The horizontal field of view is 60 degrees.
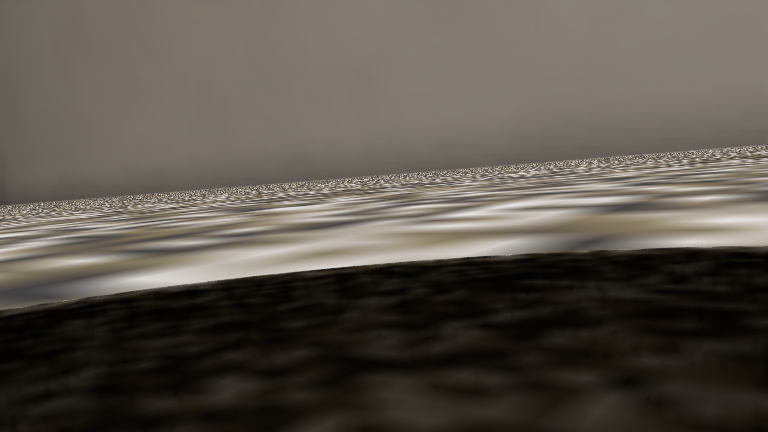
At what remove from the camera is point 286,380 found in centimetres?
17.6

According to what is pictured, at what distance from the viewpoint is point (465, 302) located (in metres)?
0.257

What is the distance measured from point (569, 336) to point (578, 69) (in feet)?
1.167

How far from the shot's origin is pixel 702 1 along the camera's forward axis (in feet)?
1.477

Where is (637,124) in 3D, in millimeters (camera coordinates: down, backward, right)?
(-67, -484, 185)

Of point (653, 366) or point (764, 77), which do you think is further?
point (764, 77)

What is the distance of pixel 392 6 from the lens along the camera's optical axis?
0.603 meters

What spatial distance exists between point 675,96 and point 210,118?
20.05 inches

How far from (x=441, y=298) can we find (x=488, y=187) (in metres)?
0.197

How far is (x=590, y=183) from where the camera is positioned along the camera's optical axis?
6.4 cm

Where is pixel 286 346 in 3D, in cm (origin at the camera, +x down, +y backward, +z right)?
(4.2, -21.2, -3.1)

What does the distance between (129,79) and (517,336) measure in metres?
0.787

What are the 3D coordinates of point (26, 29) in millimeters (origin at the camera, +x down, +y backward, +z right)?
(-284, -1010, -544)

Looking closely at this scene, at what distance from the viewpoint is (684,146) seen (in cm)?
46.6

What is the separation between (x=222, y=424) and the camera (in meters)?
0.147

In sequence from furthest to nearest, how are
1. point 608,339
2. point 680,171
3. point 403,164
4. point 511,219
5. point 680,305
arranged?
point 403,164
point 680,305
point 608,339
point 680,171
point 511,219

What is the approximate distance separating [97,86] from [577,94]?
0.677m

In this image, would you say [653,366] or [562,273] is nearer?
[653,366]

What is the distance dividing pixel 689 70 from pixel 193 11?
0.550m

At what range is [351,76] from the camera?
2.098 ft

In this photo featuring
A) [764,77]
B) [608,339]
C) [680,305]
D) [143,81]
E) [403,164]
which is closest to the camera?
[608,339]

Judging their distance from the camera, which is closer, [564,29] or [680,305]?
[680,305]

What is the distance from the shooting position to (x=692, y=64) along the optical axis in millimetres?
458
